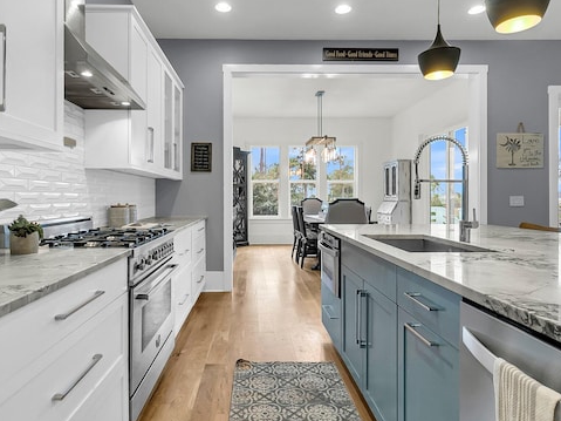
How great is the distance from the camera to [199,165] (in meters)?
4.50

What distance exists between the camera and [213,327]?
10.6 feet

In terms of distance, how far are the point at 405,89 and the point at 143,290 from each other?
6.27m

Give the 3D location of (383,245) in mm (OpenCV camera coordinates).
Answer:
(450, 157, 1788)

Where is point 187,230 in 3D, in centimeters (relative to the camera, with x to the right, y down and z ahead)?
(-78, 17, 329)

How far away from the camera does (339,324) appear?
2.47m

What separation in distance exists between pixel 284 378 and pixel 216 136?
2.95m

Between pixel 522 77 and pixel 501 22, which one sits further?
pixel 522 77

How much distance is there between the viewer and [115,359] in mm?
1494

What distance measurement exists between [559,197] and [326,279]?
3.72 m

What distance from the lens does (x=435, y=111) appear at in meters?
7.14

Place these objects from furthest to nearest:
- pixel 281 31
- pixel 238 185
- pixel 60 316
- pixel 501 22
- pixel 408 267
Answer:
pixel 238 185, pixel 281 31, pixel 501 22, pixel 408 267, pixel 60 316

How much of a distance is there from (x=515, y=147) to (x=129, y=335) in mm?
4721

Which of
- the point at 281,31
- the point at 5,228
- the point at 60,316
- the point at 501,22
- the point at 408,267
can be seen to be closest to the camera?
the point at 60,316

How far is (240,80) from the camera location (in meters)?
6.18

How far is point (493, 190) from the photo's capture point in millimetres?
4762

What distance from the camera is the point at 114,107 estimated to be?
8.73 feet

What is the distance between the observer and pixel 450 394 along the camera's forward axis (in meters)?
1.07

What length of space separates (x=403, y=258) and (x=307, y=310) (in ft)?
8.34

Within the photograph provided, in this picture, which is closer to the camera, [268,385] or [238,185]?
[268,385]

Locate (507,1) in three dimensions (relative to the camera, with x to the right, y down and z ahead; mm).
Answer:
(1026, -944, 1922)

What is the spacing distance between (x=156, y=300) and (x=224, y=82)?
122 inches
